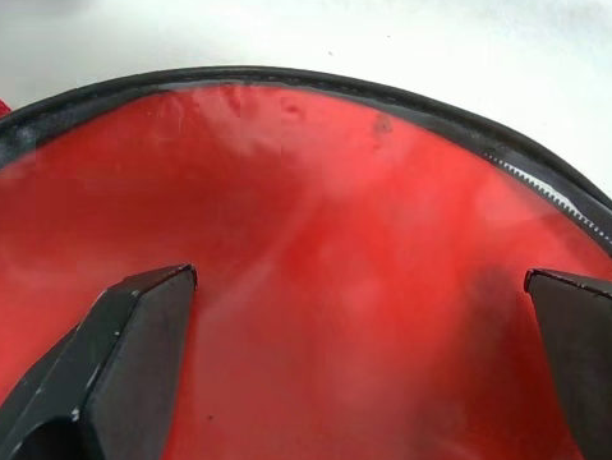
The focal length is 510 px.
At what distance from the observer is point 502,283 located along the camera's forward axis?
0.109 meters

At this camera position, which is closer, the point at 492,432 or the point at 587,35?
the point at 492,432

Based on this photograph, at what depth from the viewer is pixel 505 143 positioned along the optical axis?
0.128 m

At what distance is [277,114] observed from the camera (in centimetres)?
13.0

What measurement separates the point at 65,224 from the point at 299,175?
5.4cm

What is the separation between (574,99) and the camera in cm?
15.5

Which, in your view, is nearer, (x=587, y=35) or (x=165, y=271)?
(x=165, y=271)

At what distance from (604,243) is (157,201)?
0.340 ft

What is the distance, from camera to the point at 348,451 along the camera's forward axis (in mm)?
91

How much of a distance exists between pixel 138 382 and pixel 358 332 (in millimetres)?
47

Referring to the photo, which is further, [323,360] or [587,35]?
[587,35]

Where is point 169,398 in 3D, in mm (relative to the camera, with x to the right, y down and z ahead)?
(-24, 29, 87)

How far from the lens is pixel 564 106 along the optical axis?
153 millimetres

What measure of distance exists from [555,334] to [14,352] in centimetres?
10.2

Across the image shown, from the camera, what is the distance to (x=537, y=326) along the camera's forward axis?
0.104 metres

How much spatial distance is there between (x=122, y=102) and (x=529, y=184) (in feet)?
0.339

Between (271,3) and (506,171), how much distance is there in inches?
3.89

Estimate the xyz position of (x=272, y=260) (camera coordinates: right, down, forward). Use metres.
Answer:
(-0.007, 0.007, 0.112)

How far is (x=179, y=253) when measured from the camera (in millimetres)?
112

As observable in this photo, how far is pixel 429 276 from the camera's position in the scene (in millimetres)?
110

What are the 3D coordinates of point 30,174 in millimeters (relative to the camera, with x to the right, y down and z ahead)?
(-64, -13, 118)
